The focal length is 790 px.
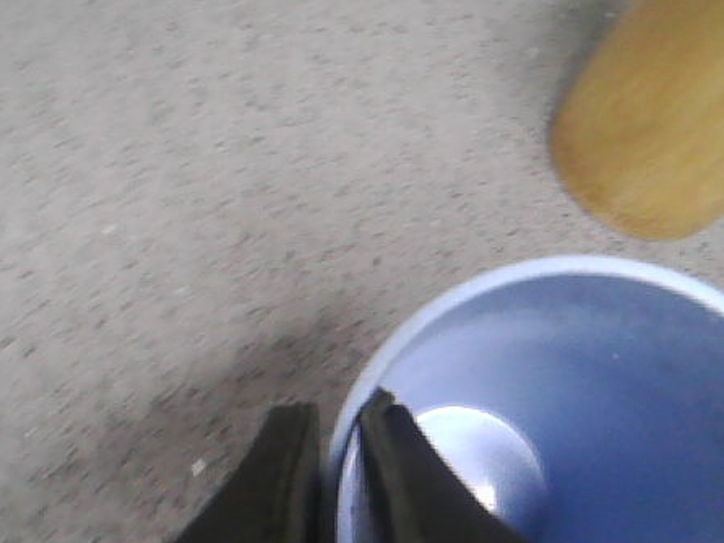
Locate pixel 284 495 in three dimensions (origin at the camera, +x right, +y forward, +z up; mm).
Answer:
(-9, 91, -26)

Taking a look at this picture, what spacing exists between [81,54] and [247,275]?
0.367 ft

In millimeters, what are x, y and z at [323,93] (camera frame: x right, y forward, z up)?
(-15, 322, 72)

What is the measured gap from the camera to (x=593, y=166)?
0.297 m

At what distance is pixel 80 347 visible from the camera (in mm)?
270

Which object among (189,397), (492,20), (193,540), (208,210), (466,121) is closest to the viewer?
(193,540)

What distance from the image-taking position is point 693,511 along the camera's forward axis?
0.493ft

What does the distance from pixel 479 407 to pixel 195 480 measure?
0.366 feet

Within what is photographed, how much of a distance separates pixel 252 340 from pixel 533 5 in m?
0.195

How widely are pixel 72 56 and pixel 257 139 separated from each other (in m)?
0.079

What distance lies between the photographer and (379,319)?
290mm

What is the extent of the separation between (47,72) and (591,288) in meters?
0.246

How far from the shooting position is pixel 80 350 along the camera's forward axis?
0.883ft

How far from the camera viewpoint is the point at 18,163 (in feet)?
0.950

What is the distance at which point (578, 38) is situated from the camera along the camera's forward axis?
1.151 feet

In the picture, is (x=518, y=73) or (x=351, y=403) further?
(x=518, y=73)

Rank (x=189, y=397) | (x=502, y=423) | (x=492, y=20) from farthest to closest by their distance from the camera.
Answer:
(x=492, y=20) > (x=189, y=397) > (x=502, y=423)

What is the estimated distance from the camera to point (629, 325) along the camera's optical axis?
0.144m

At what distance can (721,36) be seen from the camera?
0.219 metres

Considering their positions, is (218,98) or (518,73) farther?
(518,73)

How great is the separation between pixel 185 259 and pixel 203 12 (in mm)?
109

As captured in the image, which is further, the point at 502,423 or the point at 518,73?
the point at 518,73

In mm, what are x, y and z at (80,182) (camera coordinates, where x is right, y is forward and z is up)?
(-104, 291, 33)
